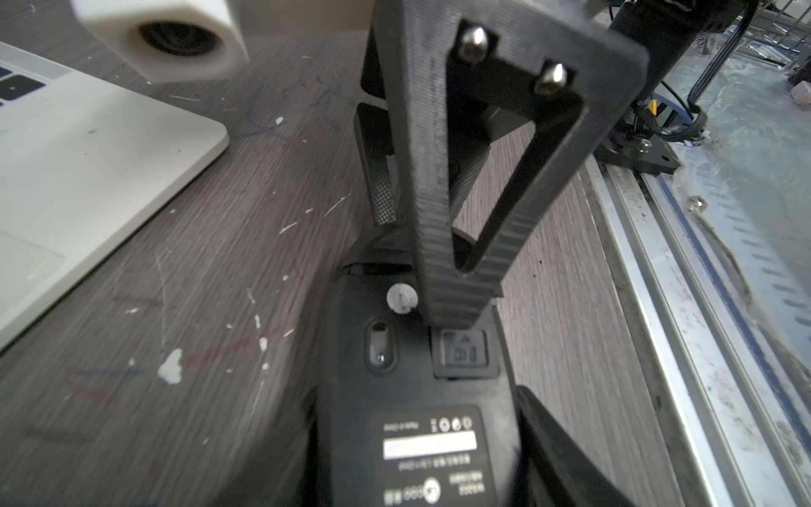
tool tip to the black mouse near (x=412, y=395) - 3 centimetres
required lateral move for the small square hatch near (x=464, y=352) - right
